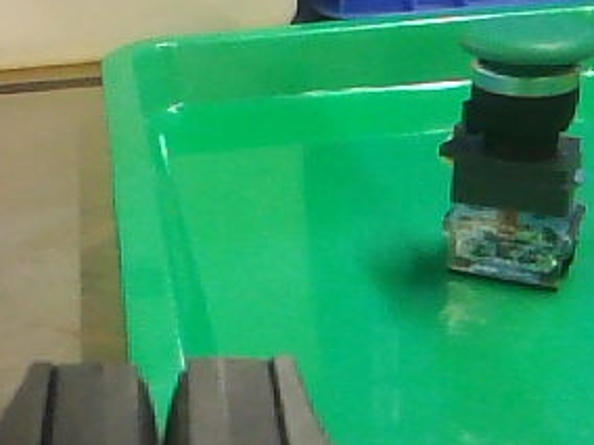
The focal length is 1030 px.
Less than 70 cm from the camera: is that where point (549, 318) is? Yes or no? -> yes
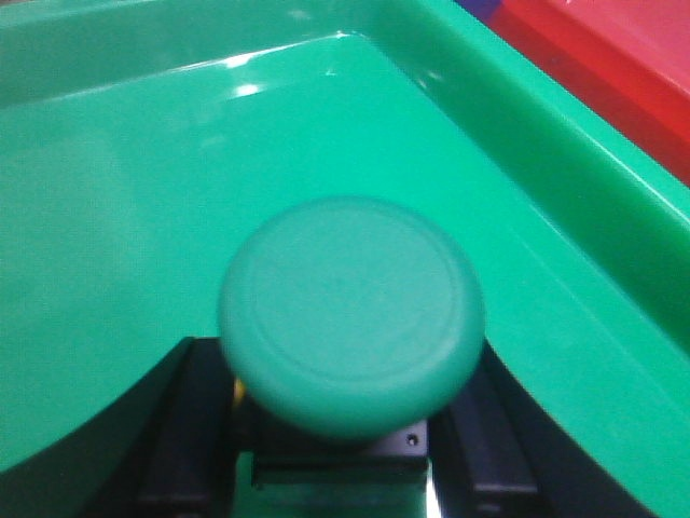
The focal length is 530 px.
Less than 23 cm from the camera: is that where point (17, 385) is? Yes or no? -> yes
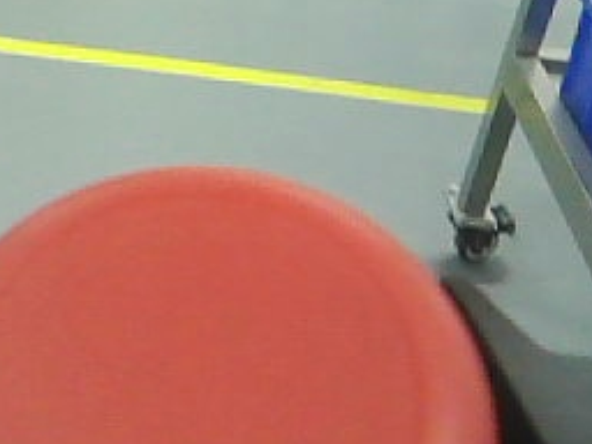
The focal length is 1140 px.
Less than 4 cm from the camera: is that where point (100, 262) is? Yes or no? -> no
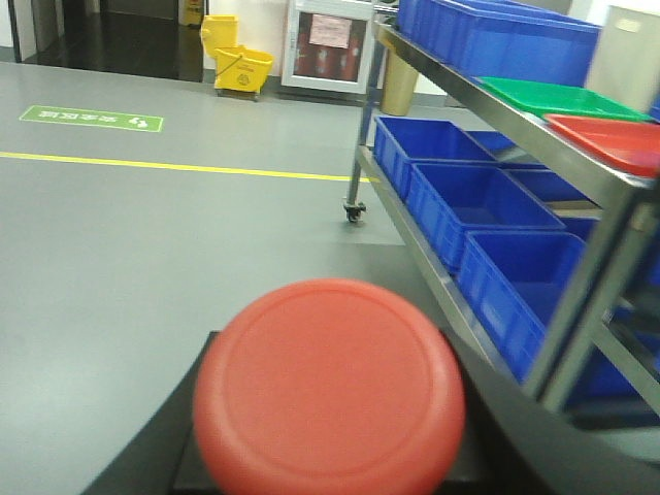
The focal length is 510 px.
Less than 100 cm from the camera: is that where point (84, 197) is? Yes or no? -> no
